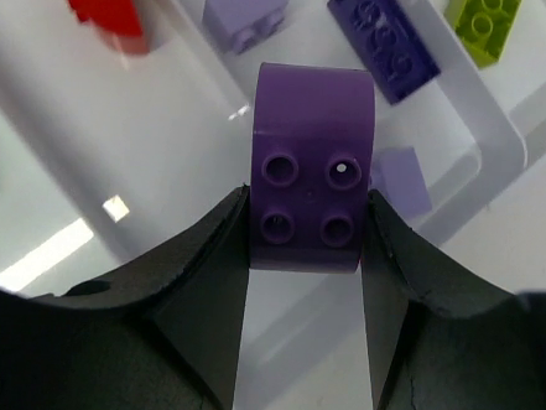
Quick one: is the purple brick at (312,112) under 0.69 inches wide? Format: JSON
=> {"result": false}
The purple brick at (312,112) — real length, in inches? A rough figure will do. Format: JSON
=> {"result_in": 2}
How far is the purple brick at (312,112) from where the picture was taken, in inches? A rough figure will do. Format: JSON
=> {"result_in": 5}
